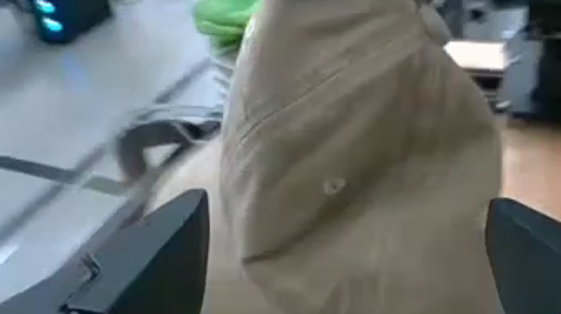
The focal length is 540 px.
Find the depth of the hat @ (x=357, y=193). (Unit: centimetres)
Answer: 20.6 cm
Out of the surface at (x=402, y=93) and the surface at (x=50, y=12), which is closer in?
Answer: the surface at (x=402, y=93)
Give the 3D distance separating the hat @ (x=357, y=193) and the surface at (x=302, y=105). (Unit: centimetres)
Answer: 4.0 cm
Can you tell how far the surface at (x=183, y=135) is from the camera (centimetres)?
Answer: 60.0 cm
Which would the camera see as farther away: the surface at (x=120, y=266) or the surface at (x=302, y=105)?
Answer: the surface at (x=302, y=105)
The surface at (x=402, y=93) is how far from the surface at (x=413, y=208) (centimetres)?
Answer: 4.4 cm
